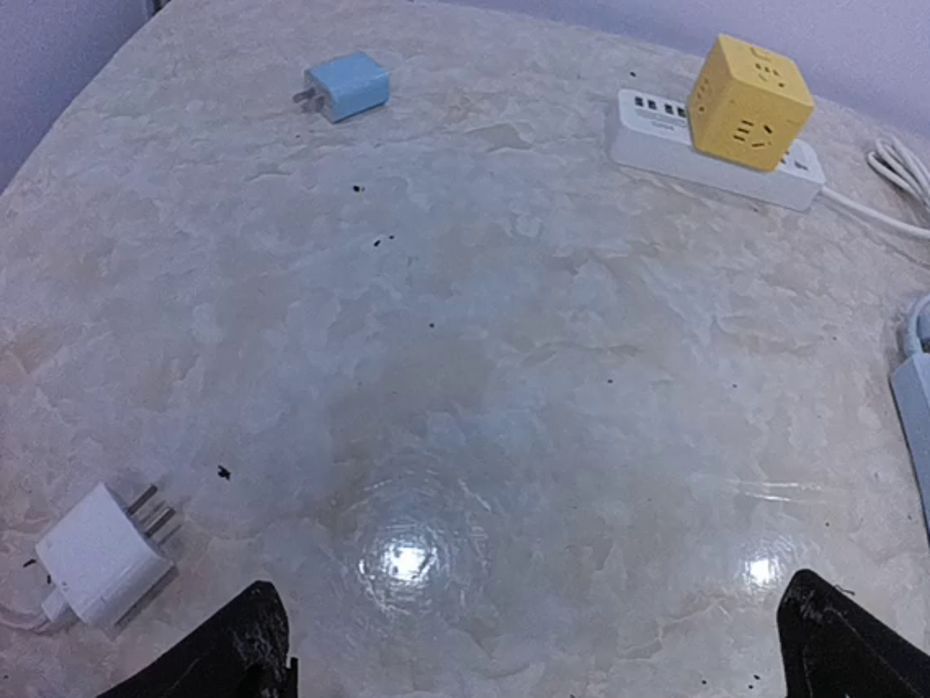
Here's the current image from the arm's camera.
Query: Is the left half of the image free of the white power strip at (648, 125)?
Result: yes
Query: Is the white power strip at (648, 125)'s pixel column index in the image lower than the small blue adapter at (347, 87)'s?
Result: no
